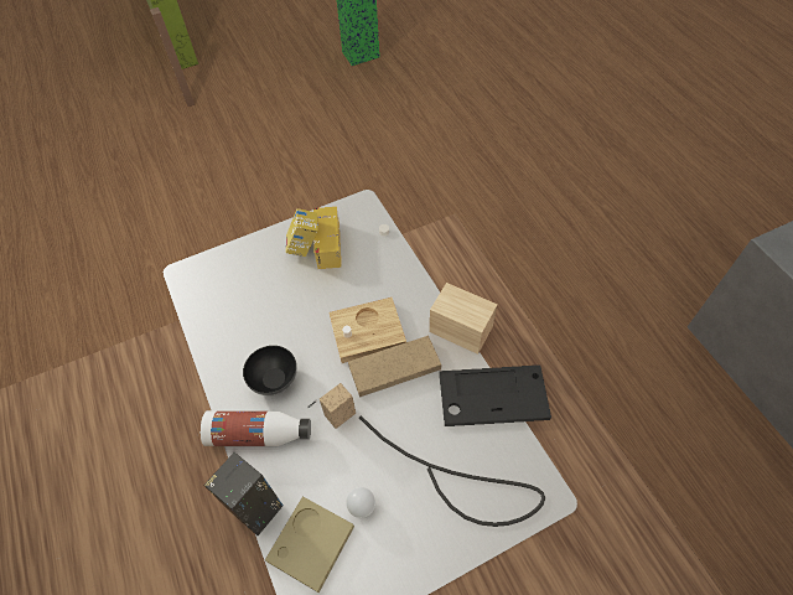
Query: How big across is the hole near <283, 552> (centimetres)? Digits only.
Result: 1.5
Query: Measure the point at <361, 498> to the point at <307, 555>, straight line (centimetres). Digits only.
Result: 9.9
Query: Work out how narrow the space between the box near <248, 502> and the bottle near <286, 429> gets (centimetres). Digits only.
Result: 4.9
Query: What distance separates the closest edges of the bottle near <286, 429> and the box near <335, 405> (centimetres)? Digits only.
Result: 2.2
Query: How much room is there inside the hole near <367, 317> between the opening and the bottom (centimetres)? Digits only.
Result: 1.1
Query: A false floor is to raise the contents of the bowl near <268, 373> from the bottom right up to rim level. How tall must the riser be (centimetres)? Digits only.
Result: 3.3
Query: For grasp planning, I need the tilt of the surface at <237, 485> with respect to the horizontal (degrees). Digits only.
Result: 0
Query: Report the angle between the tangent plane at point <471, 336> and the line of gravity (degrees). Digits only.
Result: 0
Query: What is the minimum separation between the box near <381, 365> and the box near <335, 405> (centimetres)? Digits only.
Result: 2.0
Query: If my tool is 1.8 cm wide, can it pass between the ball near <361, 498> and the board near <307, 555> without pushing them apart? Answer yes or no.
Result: No.
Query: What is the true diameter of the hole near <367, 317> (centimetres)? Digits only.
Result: 3.8
